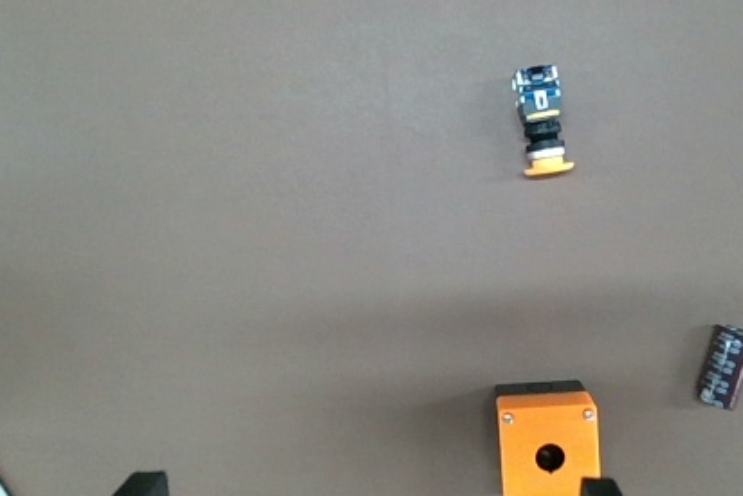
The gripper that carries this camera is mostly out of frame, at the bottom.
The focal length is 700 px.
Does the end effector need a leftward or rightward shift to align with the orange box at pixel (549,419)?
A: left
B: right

B

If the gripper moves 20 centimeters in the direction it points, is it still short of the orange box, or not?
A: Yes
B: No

A

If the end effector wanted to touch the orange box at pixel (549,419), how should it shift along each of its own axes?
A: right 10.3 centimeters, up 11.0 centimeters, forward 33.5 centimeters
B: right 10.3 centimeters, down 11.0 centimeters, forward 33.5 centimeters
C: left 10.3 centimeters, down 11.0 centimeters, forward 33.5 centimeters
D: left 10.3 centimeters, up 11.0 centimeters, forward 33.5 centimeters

B

